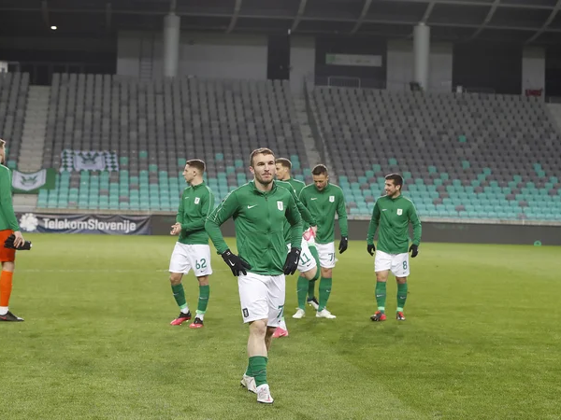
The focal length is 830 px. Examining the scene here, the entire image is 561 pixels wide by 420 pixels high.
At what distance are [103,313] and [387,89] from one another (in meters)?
34.0

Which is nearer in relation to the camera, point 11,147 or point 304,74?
point 11,147

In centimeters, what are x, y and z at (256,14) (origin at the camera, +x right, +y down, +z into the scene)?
(-112, -921, 3890)

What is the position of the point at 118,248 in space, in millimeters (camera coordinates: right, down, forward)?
(-4661, 1115, 23740)

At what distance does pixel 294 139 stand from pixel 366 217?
7.36 m

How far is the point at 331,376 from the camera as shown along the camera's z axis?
7.31m

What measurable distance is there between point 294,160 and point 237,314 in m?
25.7

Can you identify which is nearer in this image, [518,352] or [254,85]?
[518,352]

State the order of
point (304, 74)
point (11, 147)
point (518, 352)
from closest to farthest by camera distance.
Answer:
point (518, 352) → point (11, 147) → point (304, 74)

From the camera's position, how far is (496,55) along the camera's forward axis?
45.1 m

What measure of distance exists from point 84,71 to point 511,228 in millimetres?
23869

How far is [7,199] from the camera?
969 centimetres

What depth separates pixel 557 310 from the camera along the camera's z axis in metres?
12.4

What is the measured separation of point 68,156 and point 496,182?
743 inches

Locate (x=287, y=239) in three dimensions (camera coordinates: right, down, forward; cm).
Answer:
(8, 33, 938)

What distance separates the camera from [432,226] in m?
32.6

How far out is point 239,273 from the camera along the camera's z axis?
21.7ft

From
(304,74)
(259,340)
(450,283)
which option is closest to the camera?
(259,340)

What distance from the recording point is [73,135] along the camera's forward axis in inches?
1462

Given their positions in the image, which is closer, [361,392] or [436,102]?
[361,392]

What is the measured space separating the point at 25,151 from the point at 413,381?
32.1 m

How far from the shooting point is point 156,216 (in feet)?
104

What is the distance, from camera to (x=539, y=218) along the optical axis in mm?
34029
